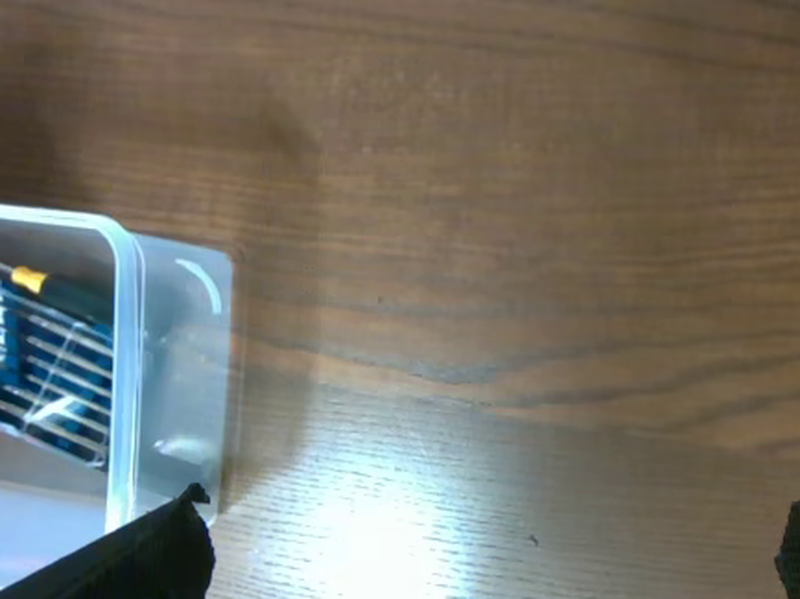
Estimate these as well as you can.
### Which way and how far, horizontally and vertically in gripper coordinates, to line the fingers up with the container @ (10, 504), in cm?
left by 30cm; down by 18cm

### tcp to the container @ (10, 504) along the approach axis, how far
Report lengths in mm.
220mm

